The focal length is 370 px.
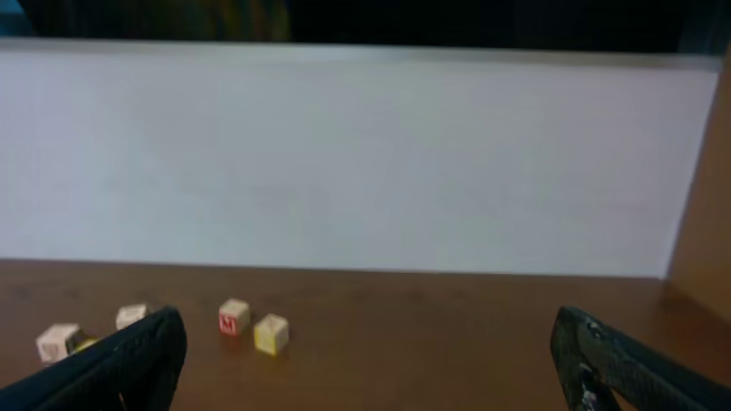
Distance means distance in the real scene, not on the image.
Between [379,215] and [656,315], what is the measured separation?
17.38 inches

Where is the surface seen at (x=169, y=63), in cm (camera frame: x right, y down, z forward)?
(-29.5, -21.5, 56.3)

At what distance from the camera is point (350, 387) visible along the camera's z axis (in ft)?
1.319

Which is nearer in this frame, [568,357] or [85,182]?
[568,357]

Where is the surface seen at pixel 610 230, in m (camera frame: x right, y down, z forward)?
(0.428, 0.045, 0.634)

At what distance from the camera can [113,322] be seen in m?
0.497

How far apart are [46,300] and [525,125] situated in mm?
776

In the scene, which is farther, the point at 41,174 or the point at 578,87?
the point at 41,174

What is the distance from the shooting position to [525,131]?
589 mm

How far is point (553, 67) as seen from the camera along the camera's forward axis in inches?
22.17

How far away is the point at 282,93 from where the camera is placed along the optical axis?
1.881ft

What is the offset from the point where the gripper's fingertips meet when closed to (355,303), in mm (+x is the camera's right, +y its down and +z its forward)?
(-9, 115, 467)

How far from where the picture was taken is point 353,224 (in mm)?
635

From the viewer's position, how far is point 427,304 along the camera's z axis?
22.17 inches

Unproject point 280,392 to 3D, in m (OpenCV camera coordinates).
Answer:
(-0.088, 0.202, 0.395)

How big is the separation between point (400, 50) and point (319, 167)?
0.219 metres

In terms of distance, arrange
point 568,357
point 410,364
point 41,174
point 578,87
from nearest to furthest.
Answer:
1. point 568,357
2. point 410,364
3. point 578,87
4. point 41,174

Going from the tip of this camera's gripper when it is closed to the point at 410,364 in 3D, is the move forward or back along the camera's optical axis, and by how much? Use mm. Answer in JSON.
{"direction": "forward", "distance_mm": 344}

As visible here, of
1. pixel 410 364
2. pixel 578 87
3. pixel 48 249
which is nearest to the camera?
pixel 410 364

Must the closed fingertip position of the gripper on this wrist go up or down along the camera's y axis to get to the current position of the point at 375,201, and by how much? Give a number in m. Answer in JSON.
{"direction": "up", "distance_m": 0.039}

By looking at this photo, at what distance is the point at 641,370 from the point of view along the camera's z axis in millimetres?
66

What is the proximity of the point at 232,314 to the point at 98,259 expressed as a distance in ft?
1.191

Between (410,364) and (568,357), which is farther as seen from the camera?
(410,364)

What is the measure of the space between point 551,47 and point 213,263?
2.222ft

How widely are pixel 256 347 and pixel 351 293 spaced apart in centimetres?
17.4

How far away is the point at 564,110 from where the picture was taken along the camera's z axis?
57.9 cm

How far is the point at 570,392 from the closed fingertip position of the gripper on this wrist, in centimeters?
5.2
